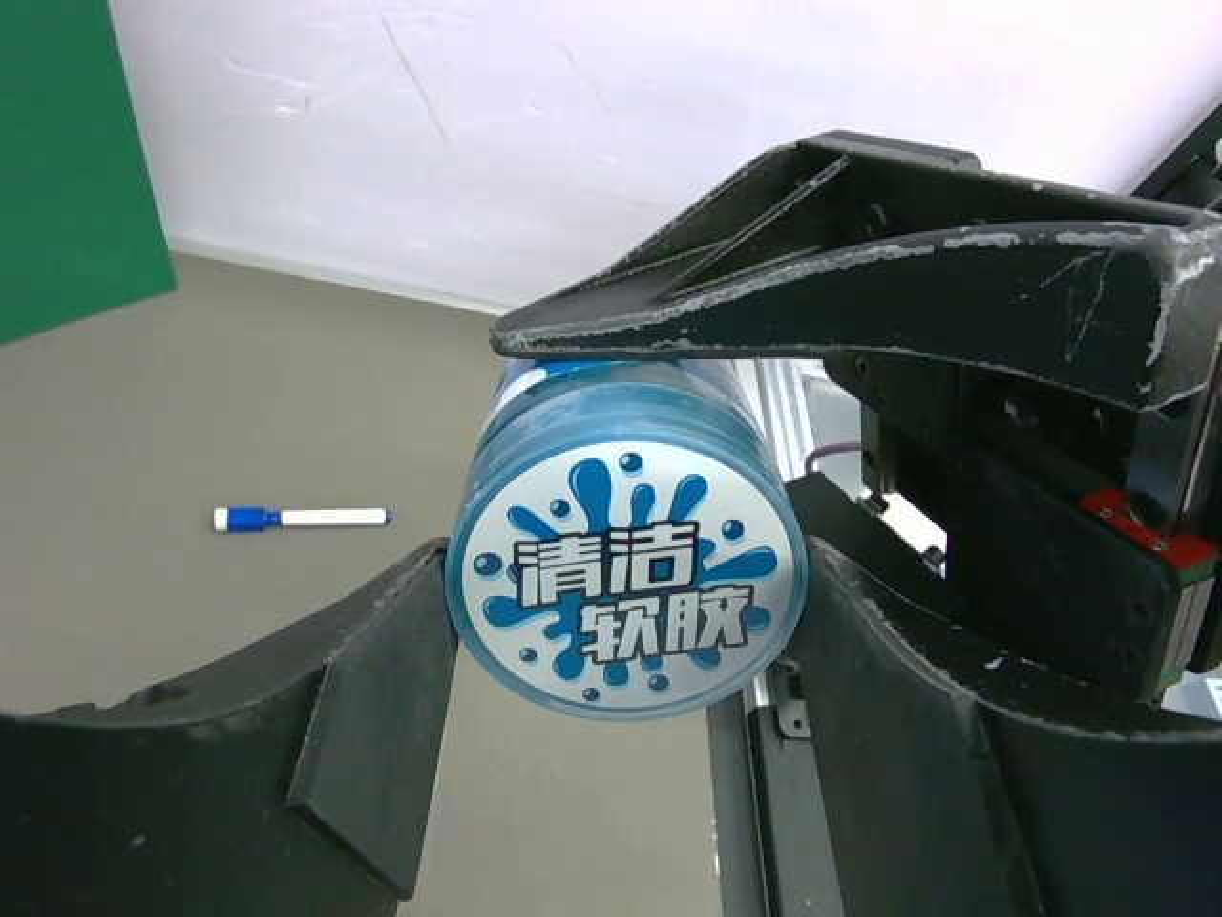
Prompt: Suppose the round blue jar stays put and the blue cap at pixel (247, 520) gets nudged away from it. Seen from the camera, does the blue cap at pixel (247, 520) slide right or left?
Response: Left.

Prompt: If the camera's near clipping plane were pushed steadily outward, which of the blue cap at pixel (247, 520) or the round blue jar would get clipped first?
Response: The round blue jar.

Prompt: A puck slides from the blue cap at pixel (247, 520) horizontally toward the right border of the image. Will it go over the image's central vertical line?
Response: Yes.

